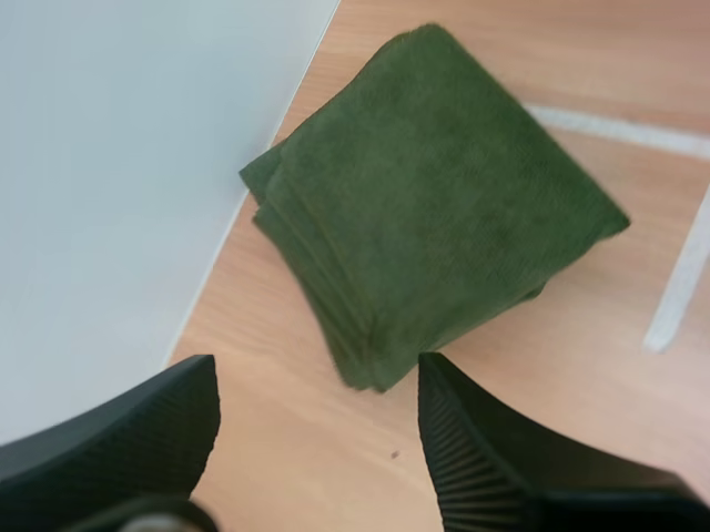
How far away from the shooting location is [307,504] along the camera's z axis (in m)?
0.28

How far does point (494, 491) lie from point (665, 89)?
0.942ft

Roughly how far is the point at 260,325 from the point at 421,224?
0.14m

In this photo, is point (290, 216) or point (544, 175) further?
point (290, 216)

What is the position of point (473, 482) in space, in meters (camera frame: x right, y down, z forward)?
(0.018, 0.036, 0.070)

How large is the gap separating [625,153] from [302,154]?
0.681 ft

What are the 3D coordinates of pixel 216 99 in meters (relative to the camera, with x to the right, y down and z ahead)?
(-0.102, -0.116, 0.301)

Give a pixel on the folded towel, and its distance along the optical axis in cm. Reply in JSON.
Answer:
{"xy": [427, 205], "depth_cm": 27.1}

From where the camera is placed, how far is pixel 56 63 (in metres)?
0.21

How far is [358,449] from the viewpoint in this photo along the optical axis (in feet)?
0.90

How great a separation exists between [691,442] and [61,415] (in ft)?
1.21

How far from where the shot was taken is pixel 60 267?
0.25 m

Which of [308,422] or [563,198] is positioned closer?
[563,198]

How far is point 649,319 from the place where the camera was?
0.23m

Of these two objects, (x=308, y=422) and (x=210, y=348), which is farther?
(x=210, y=348)

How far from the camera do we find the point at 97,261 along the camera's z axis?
265 mm

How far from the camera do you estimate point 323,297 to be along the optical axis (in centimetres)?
29.1

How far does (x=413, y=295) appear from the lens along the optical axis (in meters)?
0.26
